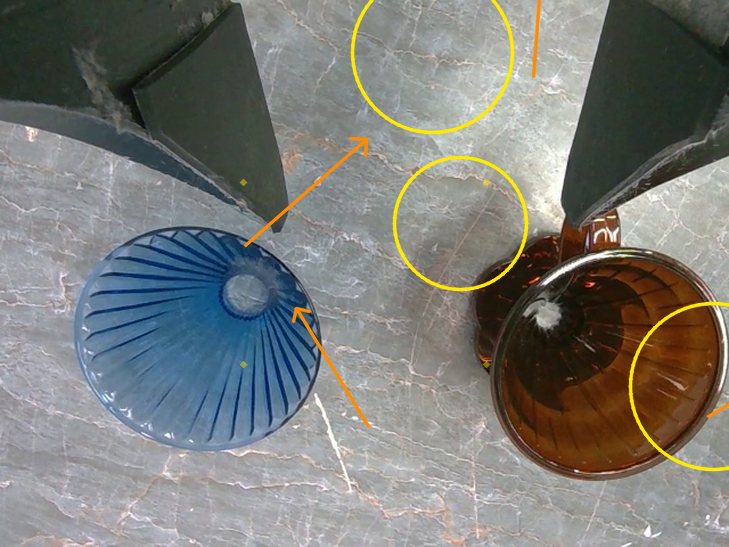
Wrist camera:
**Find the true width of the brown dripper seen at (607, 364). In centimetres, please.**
10.4

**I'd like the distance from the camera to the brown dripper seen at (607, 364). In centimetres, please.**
25.9

